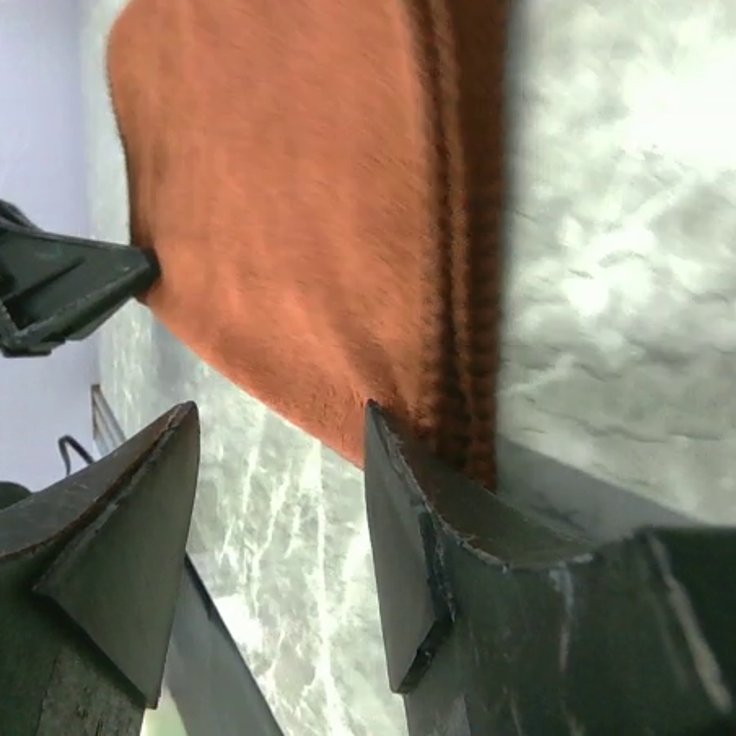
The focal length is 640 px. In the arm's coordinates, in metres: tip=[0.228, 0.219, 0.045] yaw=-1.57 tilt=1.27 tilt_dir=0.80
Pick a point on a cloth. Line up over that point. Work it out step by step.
Cloth: at (308, 101)
Where the gripper would land: (399, 407)
Gap right in the image: about -0.041 m
Gap up in the image: about 0.082 m
Image right, in the arm's axes = (cos(yaw), sin(yaw)) = (cos(-1.57), sin(-1.57)) = (0.001, -1.000)
Image up, in the arm's axes = (-sin(yaw), cos(yaw)) = (1.000, 0.001)
Move = gap right * image right + gap up * image up = -0.041 * (0.001, -1.000) + 0.082 * (1.000, 0.001) = (0.082, 0.041) m
New position = tip + move = (0.228, 0.219) + (0.082, 0.041) = (0.310, 0.260) m
Length of the move = sqrt(0.082^2 + 0.041^2) = 0.092 m
Already lined up (within 0.02 m)? 0.092 >= 0.02, so no
